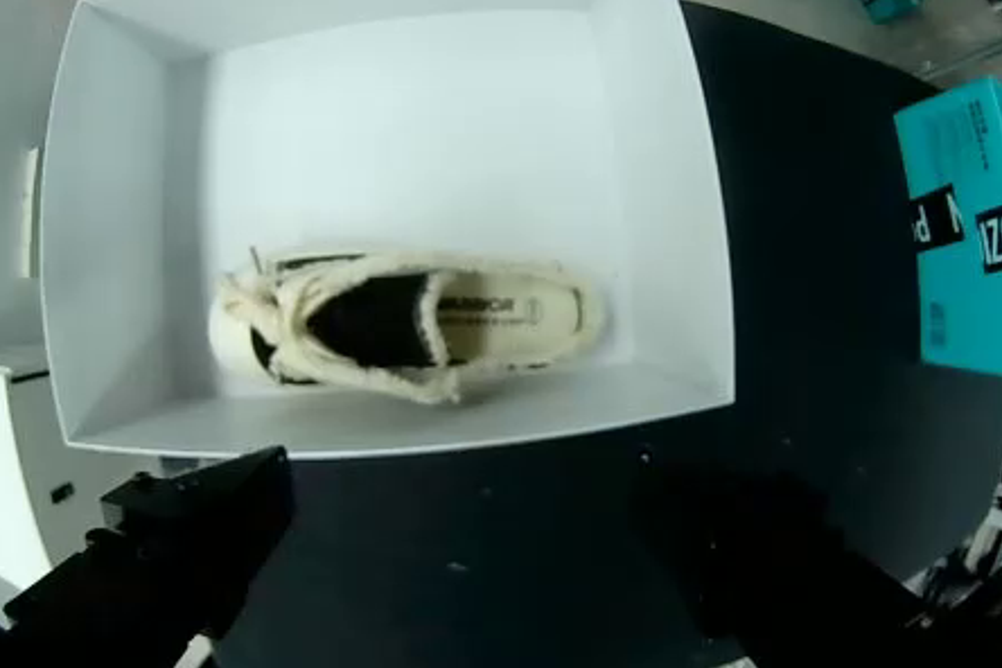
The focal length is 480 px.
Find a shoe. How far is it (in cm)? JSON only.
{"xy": [405, 323], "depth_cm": 27.9}
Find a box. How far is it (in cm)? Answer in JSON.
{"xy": [470, 73], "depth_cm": 33.9}
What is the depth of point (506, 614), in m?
0.34
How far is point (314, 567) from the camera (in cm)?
34.4
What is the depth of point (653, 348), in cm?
30.7
